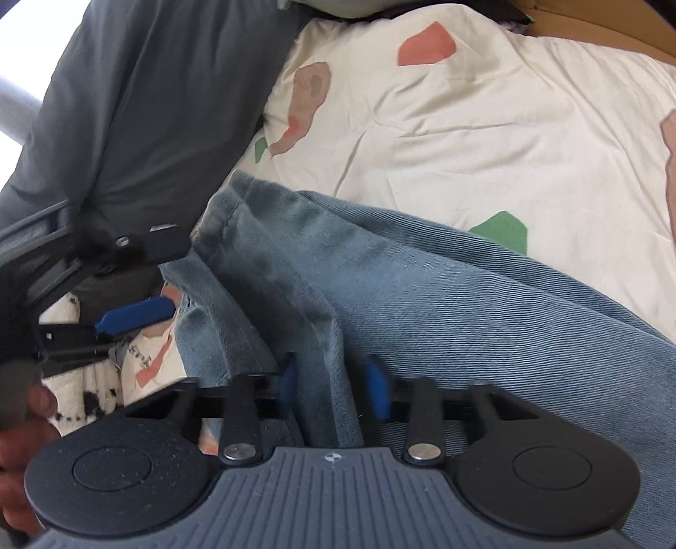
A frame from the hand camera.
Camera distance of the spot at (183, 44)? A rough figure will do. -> 33 cm
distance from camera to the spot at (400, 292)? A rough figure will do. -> 16 cm
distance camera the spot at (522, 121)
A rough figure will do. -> 20 cm
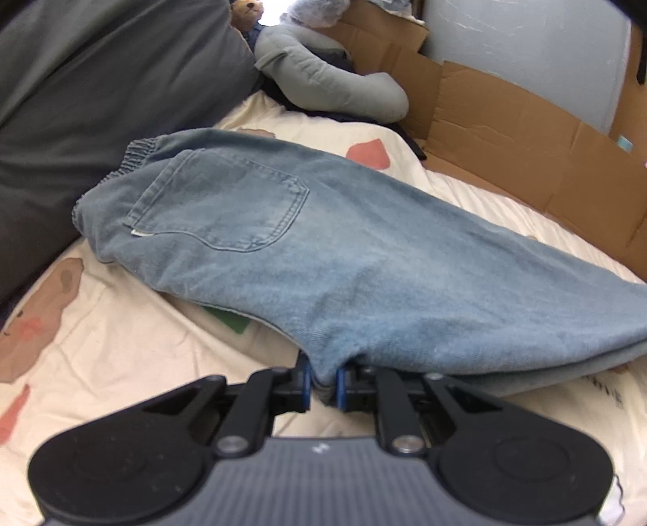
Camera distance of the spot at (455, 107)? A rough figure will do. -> 43 cm
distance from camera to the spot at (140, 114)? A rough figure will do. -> 27 cm
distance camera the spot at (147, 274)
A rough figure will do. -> 20 cm
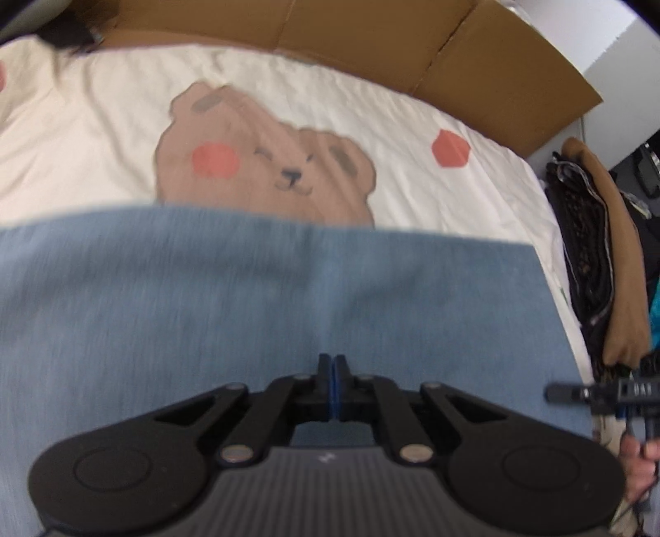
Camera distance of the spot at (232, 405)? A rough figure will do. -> 8 cm
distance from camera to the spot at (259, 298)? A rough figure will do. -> 15 cm
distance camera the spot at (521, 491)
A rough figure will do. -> 4 cm
